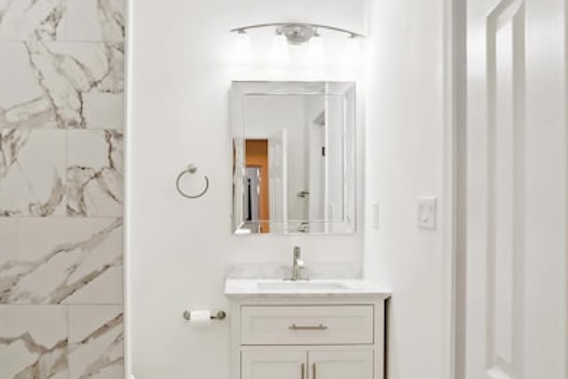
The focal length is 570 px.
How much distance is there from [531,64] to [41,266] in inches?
62.5

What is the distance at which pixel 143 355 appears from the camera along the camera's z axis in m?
3.08

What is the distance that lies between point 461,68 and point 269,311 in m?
1.29

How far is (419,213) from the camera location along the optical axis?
218 cm

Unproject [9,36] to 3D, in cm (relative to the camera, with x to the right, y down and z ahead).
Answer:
(-90, -50, 183)

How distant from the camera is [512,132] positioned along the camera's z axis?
0.87 metres

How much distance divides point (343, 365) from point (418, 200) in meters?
0.87

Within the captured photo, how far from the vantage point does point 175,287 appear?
3.10 m

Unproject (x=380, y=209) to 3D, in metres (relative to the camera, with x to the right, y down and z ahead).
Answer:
(0.46, 0.10, 2.81)

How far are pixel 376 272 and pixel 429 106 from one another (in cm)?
104

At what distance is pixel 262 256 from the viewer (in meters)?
3.17

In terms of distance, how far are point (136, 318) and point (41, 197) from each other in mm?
1414

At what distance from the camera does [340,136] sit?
3.20m

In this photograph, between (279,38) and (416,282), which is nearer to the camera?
(416,282)

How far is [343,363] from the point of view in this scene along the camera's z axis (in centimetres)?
259

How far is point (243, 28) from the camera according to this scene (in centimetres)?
310

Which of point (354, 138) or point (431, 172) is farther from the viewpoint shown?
point (354, 138)

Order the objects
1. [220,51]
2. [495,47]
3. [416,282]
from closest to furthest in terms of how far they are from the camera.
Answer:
[495,47] → [416,282] → [220,51]

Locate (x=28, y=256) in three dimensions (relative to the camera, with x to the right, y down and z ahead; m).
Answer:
(-0.84, 0.22, 1.83)

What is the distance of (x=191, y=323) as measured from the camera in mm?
3080

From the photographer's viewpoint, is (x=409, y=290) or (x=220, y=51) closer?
(x=409, y=290)

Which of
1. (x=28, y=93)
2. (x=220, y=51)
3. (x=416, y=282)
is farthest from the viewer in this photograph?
(x=220, y=51)

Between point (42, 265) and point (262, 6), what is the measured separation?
1991 millimetres
